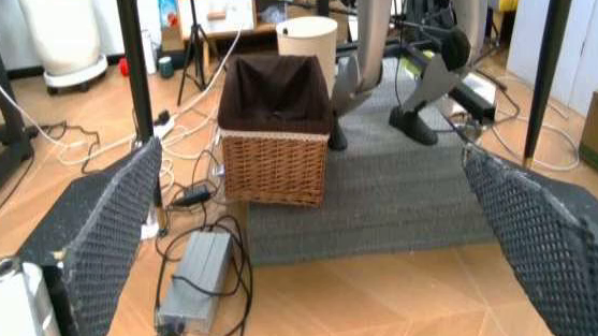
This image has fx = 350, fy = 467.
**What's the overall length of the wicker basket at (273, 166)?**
About 29.1 cm.

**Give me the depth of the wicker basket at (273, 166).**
About 101.2 cm.

